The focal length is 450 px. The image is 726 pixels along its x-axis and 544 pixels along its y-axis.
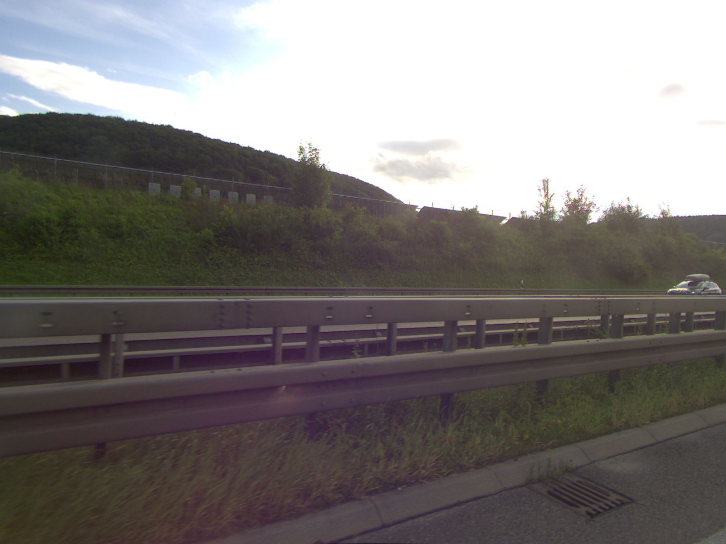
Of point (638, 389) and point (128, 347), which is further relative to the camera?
point (638, 389)

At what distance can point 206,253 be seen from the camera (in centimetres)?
2520

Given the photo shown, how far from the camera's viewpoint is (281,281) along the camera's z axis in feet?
85.5

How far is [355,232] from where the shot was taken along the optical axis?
106 feet

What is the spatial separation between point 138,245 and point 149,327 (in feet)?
78.9

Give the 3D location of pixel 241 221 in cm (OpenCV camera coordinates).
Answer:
(-711, -285, 2638)

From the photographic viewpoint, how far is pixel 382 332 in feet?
16.2

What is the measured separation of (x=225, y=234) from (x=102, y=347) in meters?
23.1

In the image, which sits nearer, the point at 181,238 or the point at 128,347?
the point at 128,347

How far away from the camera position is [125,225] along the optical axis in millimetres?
24533

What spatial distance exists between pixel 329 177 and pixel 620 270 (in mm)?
32267

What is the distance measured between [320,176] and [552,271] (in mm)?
22244

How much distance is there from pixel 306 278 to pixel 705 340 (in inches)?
895

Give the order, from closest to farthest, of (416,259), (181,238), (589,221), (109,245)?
(109,245) → (181,238) → (416,259) → (589,221)

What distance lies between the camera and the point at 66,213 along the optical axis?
906 inches

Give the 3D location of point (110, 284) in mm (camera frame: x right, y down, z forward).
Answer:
(-10474, 493, 18830)

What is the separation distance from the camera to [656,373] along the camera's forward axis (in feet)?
18.4

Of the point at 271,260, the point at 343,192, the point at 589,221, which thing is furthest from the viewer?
the point at 589,221

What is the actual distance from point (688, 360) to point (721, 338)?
1.89 feet

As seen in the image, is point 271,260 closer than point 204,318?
No

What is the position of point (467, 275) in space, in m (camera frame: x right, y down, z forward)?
(7.94, 0.29, 33.87)

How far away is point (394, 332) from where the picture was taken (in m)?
5.16

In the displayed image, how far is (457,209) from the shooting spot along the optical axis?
132 ft
